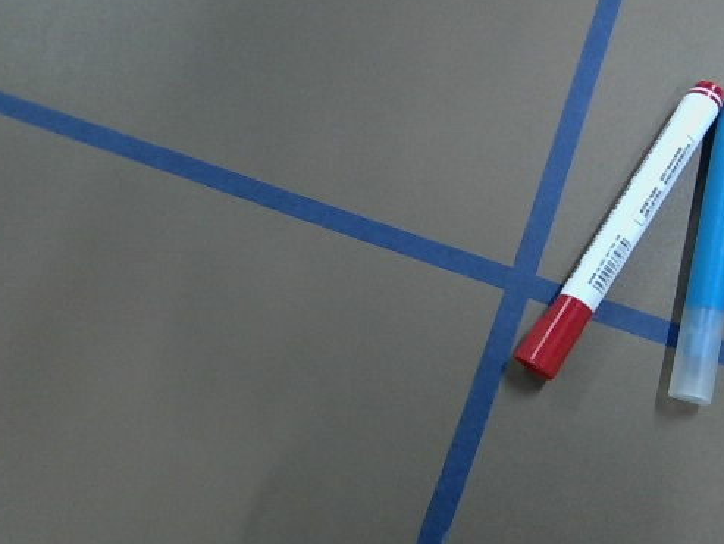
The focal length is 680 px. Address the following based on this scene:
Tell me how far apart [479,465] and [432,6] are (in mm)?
205

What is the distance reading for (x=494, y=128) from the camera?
0.29m

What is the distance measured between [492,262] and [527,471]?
8.3cm

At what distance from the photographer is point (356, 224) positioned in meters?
0.29

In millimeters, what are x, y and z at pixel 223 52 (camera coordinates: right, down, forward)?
(-63, -101, 317)

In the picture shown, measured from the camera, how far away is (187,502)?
0.858ft

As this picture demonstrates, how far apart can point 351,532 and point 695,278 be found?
16.3 centimetres

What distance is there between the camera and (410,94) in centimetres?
30.1

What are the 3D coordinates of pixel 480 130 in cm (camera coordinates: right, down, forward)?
(5.2, -6.2, 29.3)

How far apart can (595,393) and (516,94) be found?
0.437 feet

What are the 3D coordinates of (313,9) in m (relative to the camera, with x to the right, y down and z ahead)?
(-0.022, -0.123, 0.319)

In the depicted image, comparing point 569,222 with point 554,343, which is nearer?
point 554,343

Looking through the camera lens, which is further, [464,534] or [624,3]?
[624,3]

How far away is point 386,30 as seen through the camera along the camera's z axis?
0.31m

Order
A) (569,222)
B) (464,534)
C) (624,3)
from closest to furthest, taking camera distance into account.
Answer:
1. (464,534)
2. (569,222)
3. (624,3)

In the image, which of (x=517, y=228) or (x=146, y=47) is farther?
(x=146, y=47)

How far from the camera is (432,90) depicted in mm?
301

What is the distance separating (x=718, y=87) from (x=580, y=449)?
16.9 centimetres

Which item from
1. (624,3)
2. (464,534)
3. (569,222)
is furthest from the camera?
(624,3)

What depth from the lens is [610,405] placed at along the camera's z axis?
0.26 m

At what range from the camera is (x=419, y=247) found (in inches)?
11.05

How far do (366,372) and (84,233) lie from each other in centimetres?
13.6

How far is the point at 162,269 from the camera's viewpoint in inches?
11.39
